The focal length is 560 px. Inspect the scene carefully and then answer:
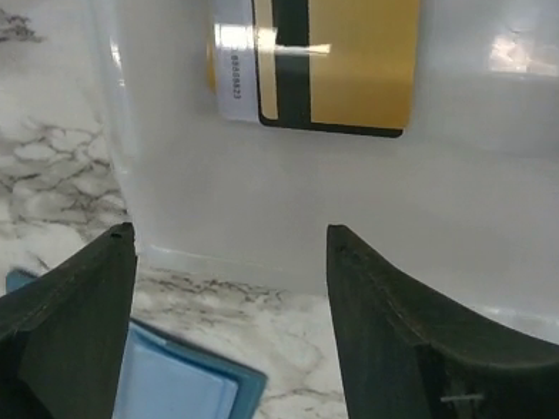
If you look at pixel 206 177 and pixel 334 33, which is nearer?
pixel 334 33

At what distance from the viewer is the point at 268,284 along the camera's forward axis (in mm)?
272

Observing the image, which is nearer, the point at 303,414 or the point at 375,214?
the point at 375,214

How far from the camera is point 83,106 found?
9.52 inches

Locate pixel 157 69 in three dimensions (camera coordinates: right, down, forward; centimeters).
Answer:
(-5.0, -5.7, 22.2)

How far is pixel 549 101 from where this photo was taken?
0.189 m

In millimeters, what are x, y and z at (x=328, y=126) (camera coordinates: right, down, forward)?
(18, -31, 207)

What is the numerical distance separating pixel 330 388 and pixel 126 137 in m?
0.167

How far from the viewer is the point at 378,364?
0.278ft

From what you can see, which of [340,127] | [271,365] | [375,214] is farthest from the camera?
[271,365]

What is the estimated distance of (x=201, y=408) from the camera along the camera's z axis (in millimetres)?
324

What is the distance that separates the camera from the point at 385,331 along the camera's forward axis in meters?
0.084

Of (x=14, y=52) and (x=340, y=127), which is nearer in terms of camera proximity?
(x=340, y=127)

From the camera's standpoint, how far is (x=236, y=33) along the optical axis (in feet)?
0.666

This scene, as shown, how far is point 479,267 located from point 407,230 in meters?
0.033

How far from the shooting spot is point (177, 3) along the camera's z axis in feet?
0.667

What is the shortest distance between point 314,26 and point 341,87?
0.078ft

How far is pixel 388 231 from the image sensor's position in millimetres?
236

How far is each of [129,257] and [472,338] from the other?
0.084m

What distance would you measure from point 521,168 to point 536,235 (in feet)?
0.100

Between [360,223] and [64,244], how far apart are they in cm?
16.1

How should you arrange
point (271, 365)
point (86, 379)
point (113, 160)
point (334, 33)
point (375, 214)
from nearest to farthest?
point (86, 379) < point (334, 33) < point (375, 214) < point (113, 160) < point (271, 365)

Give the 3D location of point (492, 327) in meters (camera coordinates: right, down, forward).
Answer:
(0.031, 0.017, 0.084)
